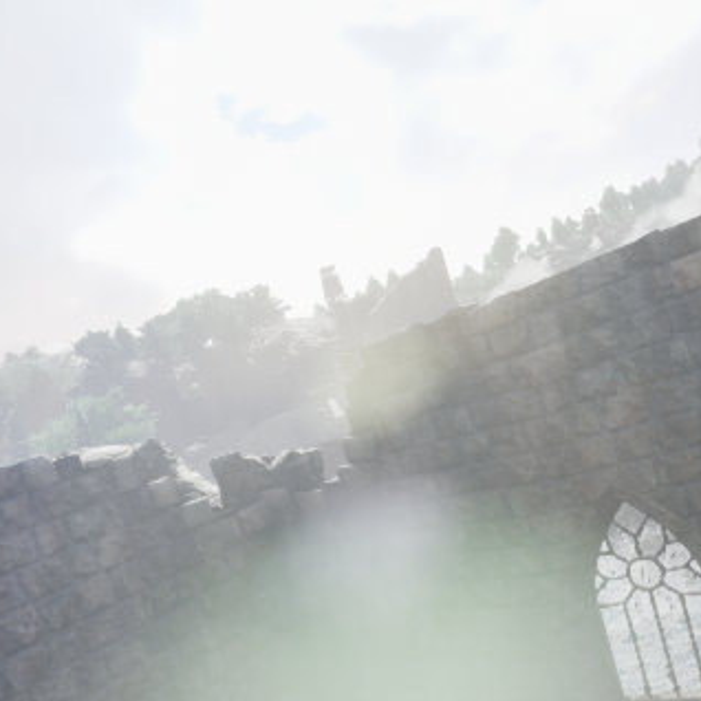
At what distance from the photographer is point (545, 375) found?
8.73 metres

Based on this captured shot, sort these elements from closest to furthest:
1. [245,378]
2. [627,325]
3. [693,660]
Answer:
[627,325] < [693,660] < [245,378]

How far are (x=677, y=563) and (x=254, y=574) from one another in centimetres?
2272

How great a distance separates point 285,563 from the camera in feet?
36.6

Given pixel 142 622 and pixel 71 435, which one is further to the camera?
pixel 71 435

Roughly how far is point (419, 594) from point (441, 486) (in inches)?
70.3

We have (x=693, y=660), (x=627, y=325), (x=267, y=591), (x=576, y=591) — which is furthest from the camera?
(x=693, y=660)

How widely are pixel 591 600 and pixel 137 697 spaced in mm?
6073

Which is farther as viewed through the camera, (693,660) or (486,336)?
(693,660)

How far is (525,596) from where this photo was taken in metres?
9.22

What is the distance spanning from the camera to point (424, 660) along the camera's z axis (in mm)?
10156

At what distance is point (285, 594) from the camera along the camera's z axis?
1107 centimetres

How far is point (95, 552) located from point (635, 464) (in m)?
6.79

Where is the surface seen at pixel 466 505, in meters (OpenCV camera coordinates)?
(1.62, 2.22, 9.59)

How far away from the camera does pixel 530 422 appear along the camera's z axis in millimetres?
8950

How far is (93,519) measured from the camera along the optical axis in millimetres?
8916

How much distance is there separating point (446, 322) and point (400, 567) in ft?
12.3

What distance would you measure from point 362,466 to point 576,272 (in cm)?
414

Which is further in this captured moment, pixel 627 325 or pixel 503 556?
pixel 503 556

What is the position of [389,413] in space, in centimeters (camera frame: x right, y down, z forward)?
(56, 97, 1009)

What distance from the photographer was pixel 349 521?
10.8 m

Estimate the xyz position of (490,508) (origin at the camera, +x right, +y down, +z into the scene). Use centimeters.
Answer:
(192, 221, 938)

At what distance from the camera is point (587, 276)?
27.7ft
